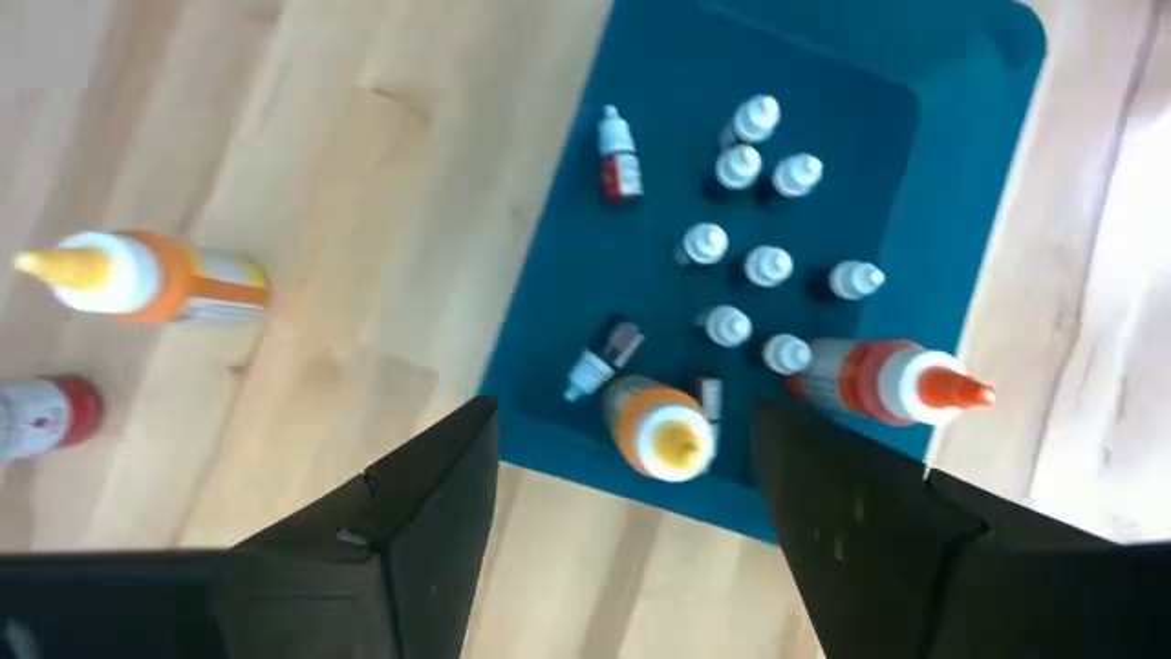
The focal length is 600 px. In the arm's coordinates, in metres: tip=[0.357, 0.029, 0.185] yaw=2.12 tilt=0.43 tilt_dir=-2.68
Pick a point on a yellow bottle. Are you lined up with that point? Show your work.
Yellow bottle: pixel (661, 429)
Spot straight below the gripper: (588, 391)
Gap right in the picture ≈ 0.022 m
Gap up in the picture ≈ -0.010 m
Picture right, in the arm's axes = (cos(yaw), sin(yaw)) = (cos(2.12), sin(2.12)) = (-0.522, 0.853)
Picture up, in the arm's axes = (-sin(yaw), cos(yaw)) = (-0.853, -0.522)
Move = gap right * picture right + gap up * picture up = 0.022 * (-0.522, 0.853) + (-0.010) * (-0.853, -0.522) = (-0.003, 0.024) m
Target = tip + move = (0.357, 0.029) + (-0.003, 0.024) = (0.354, 0.053) m
Distance to move = sqrt((-0.003)^2 + 0.024^2) = 0.024 m
Lined up (within 0.02 m)? 0.024 >= 0.02, so no
